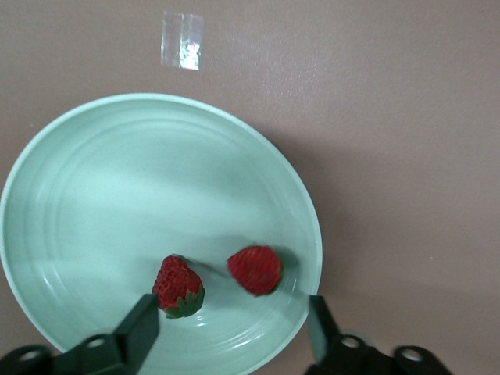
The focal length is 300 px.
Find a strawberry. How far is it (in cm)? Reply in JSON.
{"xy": [180, 289], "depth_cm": 18.4}
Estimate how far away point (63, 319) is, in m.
0.205
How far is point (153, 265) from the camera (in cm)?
20.8
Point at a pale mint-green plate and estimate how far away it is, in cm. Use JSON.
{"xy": [136, 179], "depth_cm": 19.3}
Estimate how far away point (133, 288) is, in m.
0.213
